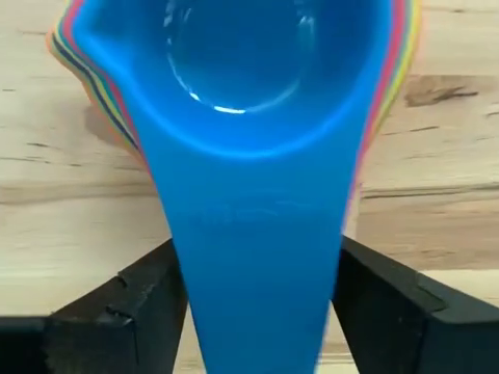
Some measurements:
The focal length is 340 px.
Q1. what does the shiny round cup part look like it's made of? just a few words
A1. smooth, shiny plastic

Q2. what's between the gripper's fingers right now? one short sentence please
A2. the handle of a blue cup-shaped scoop, stacked with others in different colours, is between the fingers.

Q3. how much left or right till im lined up with the blue handle located at [260, 249]
A3. 0.003 metres left

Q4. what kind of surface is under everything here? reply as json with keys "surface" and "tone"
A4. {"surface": "wood", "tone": "light"}

